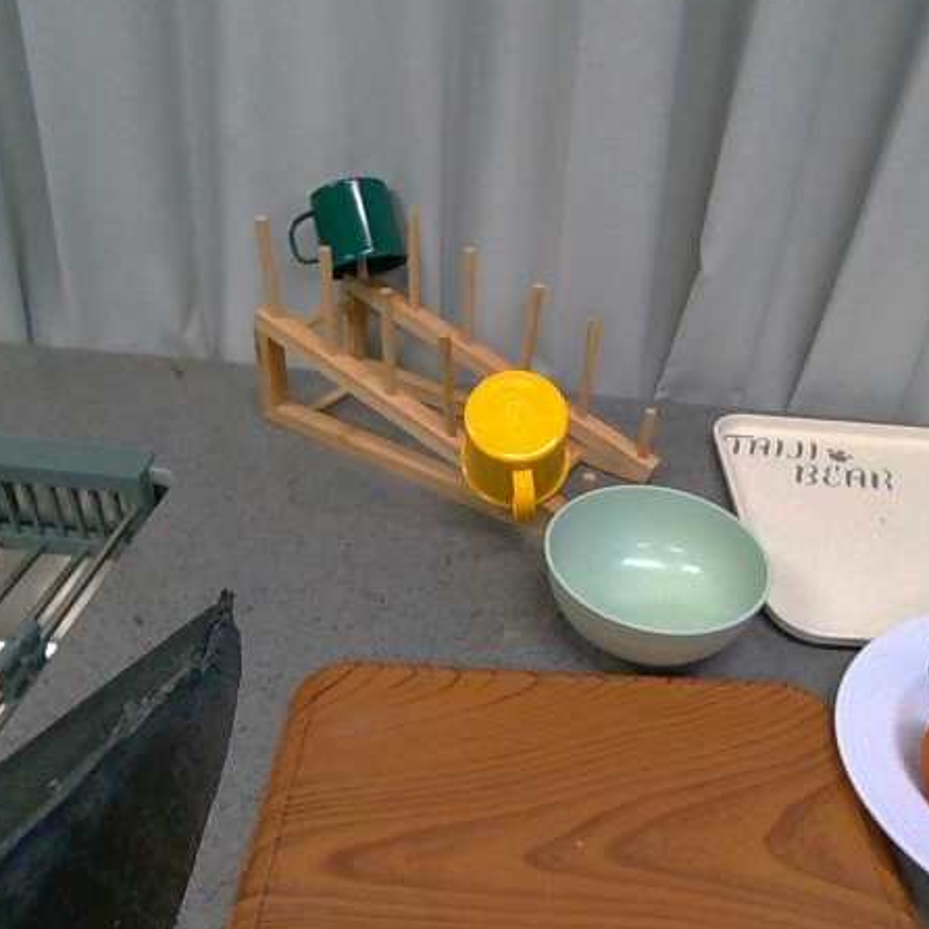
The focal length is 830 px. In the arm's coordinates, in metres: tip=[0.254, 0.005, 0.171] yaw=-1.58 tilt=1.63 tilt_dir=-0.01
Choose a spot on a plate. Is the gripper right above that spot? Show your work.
Plate: at (890, 744)
Spot straight below the gripper: below the picture
Error right in the picture ≈ 0.200 m
Error up in the picture ≈ 0.242 m
Picture right, in the arm's axes = (cos(yaw), sin(yaw)) = (cos(-1.58), sin(-1.58)) = (-0.009, -1.000)
Picture up, in the arm's axes = (-sin(yaw), cos(yaw)) = (1.000, -0.009)
Move = error right × picture right + error up × picture up = 0.200 × (-0.009, -1.000) + 0.242 × (1.000, -0.009) = (0.240, -0.202) m
Target = tip + move = (0.254, 0.005) + (0.240, -0.202) = (0.494, -0.197) m
Length of the move = √(0.240² + (-0.202)²) = 0.314 m
Lined up (within 0.02 m)? 0.314 ≥ 0.02, so no
